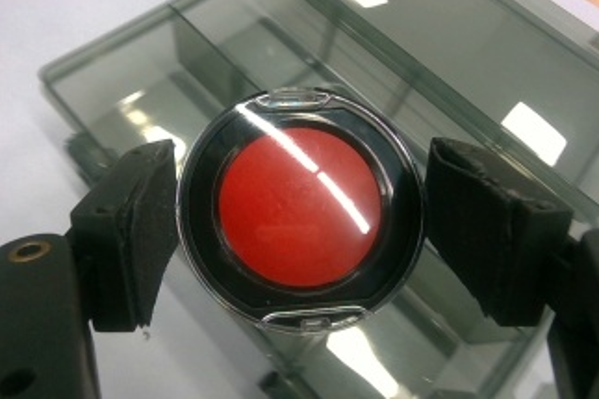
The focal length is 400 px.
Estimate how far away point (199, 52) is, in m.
0.189
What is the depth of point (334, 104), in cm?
9.1
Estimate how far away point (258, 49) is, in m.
0.228
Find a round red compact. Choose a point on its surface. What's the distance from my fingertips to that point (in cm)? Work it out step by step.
Where the fingertips would meet: pixel (303, 199), depth: about 11.2 cm
Round red compact: pixel (301, 208), depth: about 8.7 cm
Forward = object depth - fingertip depth = 8.7 - 11.2 = -2.5 cm
Right of the fingertips: about -0.3 cm
Down from the fingertips: about 0.0 cm
Straight-line distance = sqrt(forward^2 + right^2 + down^2) = sqrt((-2.5)^2 + (-0.3)^2 + 0.0^2) = 2.5 cm
